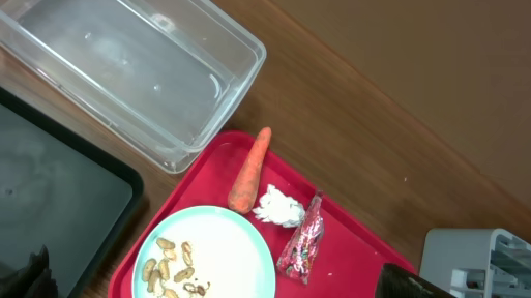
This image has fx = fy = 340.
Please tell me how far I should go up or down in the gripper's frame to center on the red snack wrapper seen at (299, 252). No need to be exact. 26 centimeters down
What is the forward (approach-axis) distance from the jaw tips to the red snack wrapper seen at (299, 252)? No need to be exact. 30 centimeters
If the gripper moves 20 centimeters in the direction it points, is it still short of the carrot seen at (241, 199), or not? Yes
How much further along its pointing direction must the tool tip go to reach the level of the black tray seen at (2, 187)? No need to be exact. 27 centimeters
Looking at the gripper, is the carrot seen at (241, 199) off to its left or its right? Right
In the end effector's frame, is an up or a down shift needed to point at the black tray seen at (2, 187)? Down
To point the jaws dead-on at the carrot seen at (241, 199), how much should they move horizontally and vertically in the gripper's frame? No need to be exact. 3 centimeters right, then 17 centimeters down
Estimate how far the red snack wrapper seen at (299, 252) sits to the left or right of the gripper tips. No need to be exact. 12 centimeters right
